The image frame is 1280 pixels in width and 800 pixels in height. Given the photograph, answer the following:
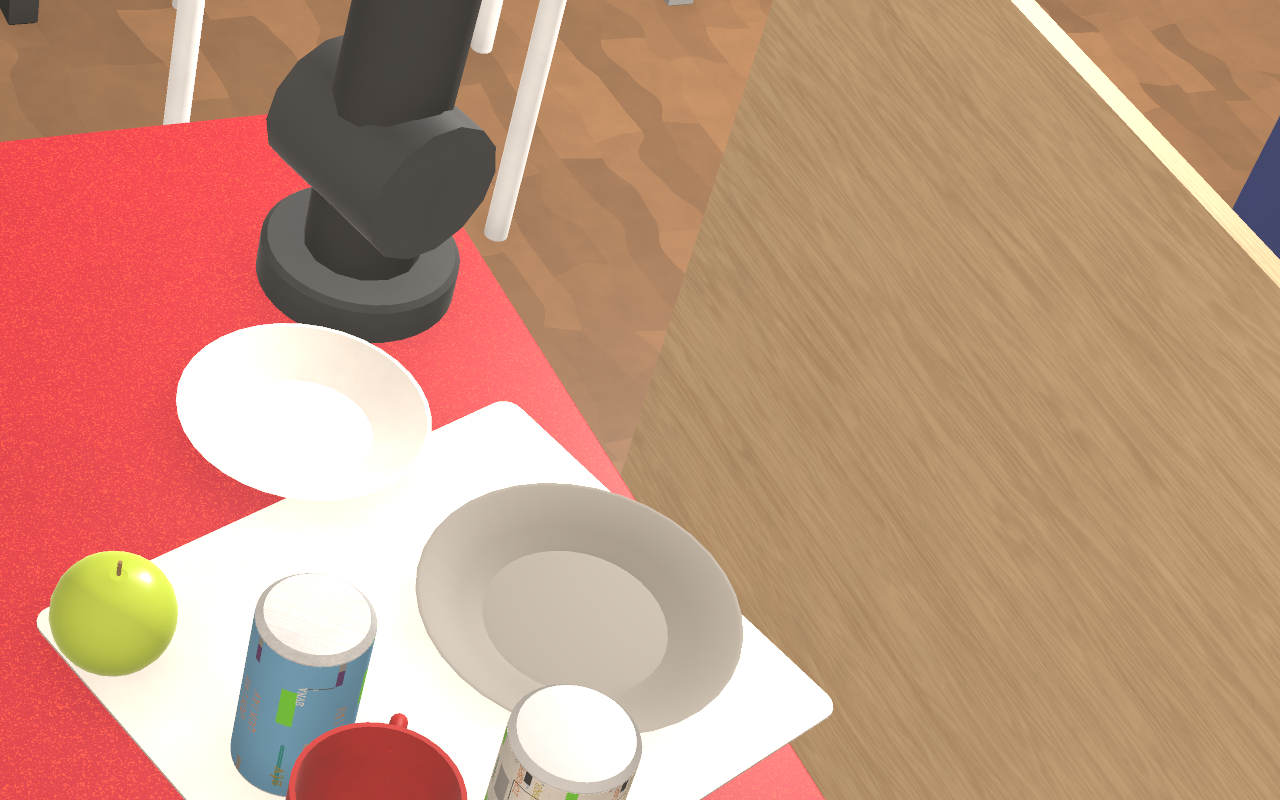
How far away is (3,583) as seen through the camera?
138.1cm

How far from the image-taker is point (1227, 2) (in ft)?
11.730

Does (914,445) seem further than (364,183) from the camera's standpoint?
Yes

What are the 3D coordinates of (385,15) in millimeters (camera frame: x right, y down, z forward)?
(-160, -241, 1468)

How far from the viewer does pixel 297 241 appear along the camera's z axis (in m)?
1.616

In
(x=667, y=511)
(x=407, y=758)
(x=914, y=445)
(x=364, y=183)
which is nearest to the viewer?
(x=407, y=758)

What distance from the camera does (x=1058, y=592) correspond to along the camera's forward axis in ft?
5.722

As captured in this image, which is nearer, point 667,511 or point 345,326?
point 345,326

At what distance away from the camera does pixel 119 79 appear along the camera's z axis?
279.5 centimetres

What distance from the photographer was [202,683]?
4.458ft

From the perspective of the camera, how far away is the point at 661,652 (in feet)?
4.773

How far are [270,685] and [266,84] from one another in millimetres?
1710

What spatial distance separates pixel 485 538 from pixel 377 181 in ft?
0.791

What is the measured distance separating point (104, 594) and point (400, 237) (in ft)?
1.175

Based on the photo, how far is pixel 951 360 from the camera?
5.955 feet

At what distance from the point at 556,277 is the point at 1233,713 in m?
1.275

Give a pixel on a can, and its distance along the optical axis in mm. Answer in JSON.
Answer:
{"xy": [300, 673], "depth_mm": 1239}

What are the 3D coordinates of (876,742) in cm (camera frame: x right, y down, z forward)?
(20.2, 29.2, 199.4)
